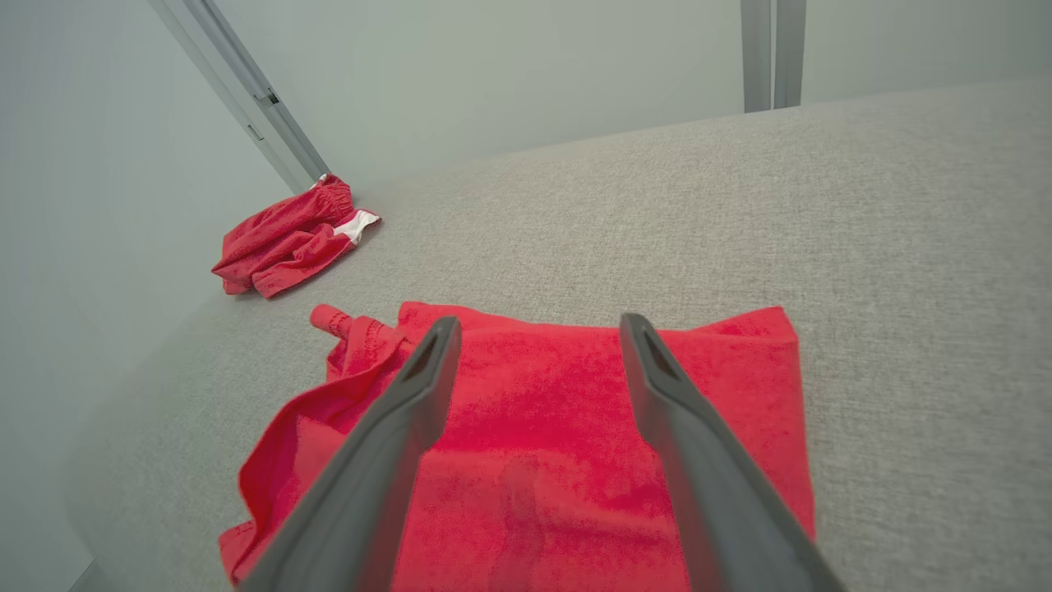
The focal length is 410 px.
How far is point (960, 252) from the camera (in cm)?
16.9
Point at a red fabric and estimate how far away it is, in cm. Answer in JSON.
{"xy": [542, 506], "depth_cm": 13.1}
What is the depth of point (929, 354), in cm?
14.5
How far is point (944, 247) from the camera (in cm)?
17.3
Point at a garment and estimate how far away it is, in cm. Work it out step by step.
Position in the image: (283, 245)
Edges: (223, 279), (352, 206)
Span in pixels = √((352 - 223)² + (279 - 206)²) = 148 px
Physical span ≈ 13.8 cm
Depth = focal length · physical span / span in pixels = 410 · 13.8 / 148 = 38.2 cm
